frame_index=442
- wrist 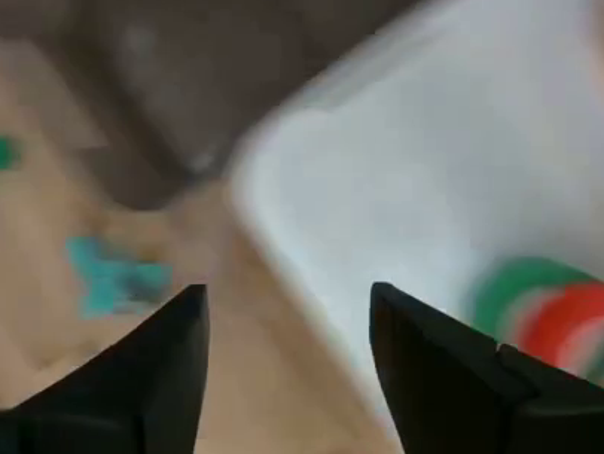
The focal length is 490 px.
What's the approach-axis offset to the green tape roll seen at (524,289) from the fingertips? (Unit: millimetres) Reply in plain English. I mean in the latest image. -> Around 124 millimeters to go.
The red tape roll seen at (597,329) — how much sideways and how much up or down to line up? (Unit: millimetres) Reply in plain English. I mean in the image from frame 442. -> 161 millimeters to the right and 74 millimeters down should do it.
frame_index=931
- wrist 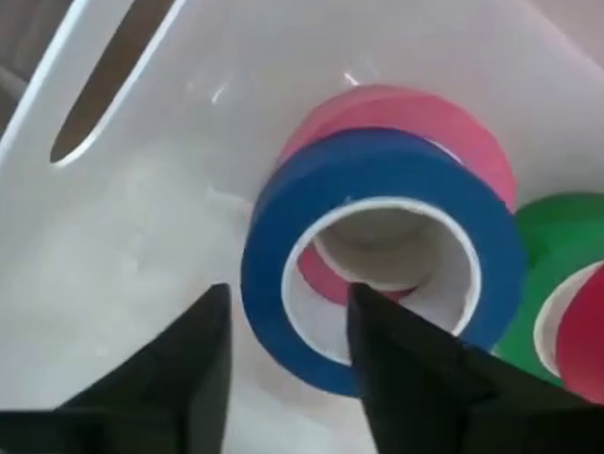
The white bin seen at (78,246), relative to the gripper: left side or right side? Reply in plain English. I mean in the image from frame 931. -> Left.
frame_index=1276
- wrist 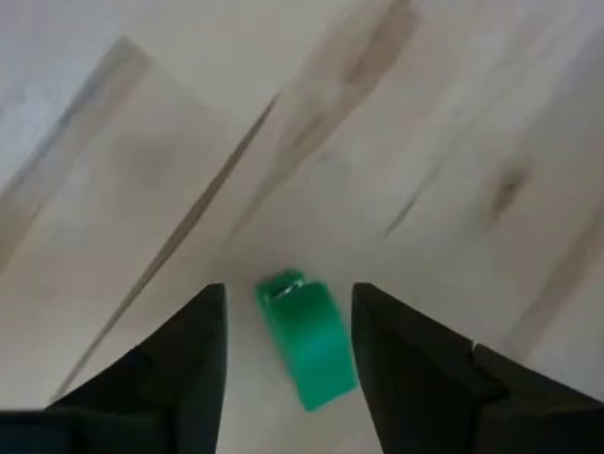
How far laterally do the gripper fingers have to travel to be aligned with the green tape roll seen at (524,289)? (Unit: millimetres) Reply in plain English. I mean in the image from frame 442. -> 128 millimeters to the right.
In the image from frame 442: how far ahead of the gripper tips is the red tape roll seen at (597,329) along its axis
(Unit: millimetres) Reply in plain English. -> Looks like 111 millimeters.
